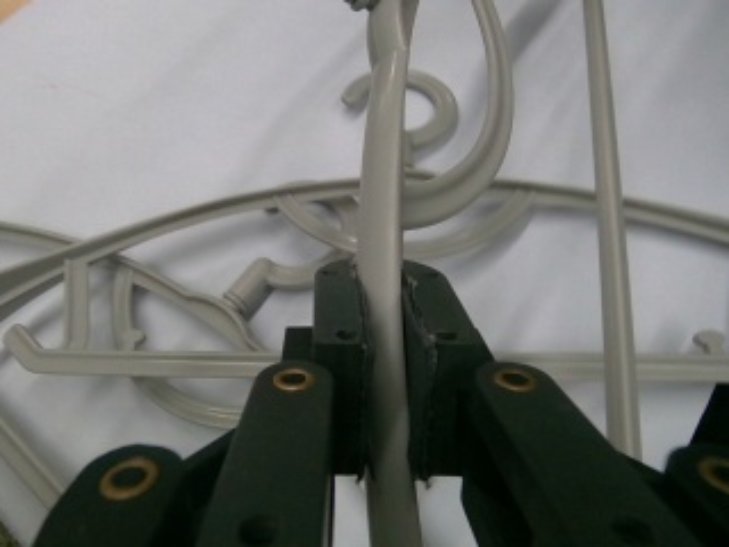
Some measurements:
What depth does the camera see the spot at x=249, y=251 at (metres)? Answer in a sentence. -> I'd say 0.243m.
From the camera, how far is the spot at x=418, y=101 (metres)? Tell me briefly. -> Approximately 0.284m.
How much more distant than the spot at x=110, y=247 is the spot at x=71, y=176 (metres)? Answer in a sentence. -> It's 0.049m farther away.
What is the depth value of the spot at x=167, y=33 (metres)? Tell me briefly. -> Roughly 0.328m from the viewpoint.
